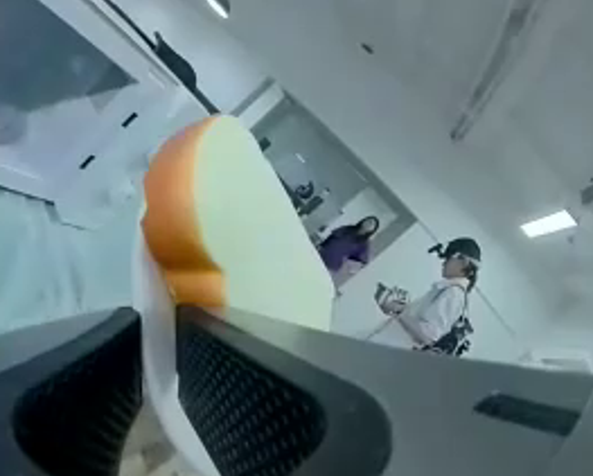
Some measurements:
What's the z-distance of pixel [436, 186] from the camera?
a. 5.361 m
b. 3.254 m
a

As seen in the photo, which lies farther from the camera: pixel [190, 350] or pixel [125, 64]?
a. pixel [125, 64]
b. pixel [190, 350]
a

the camera and pixel [84, 30] less than 0.44 m apart?
a. Yes
b. No
a

Distance of pixel [64, 7] from the lens?
a. 0.097 m
b. 0.050 m
c. 0.190 m
c

depth of pixel [219, 244]
a. 0.075 m
b. 0.115 m
c. 0.177 m
b

What's the depth to pixel [429, 219]?
a. 5.406 m
b. 9.691 m
a

